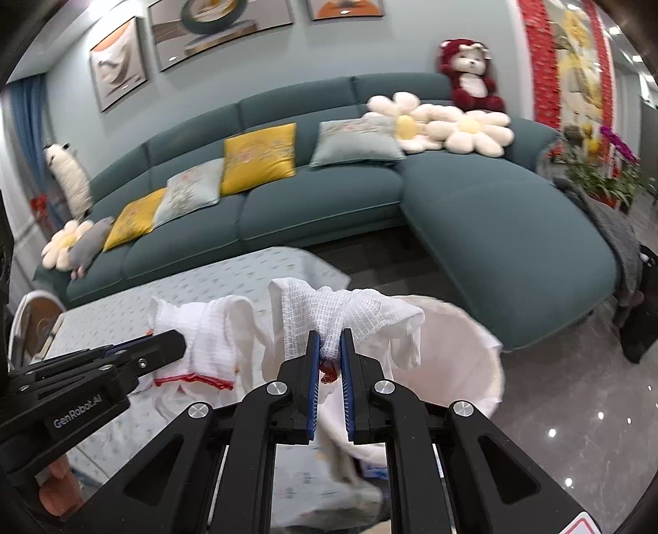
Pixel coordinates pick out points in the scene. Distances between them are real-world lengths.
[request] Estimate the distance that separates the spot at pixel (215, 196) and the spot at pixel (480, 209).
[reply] 1127 mm
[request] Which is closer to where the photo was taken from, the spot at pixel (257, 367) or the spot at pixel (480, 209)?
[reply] the spot at pixel (257, 367)
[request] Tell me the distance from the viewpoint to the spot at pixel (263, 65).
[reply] 1174 mm
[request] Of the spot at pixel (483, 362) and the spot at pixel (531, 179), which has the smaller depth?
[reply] the spot at pixel (483, 362)
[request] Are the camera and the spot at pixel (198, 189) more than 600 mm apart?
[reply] yes
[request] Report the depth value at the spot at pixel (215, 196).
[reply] 1114 mm
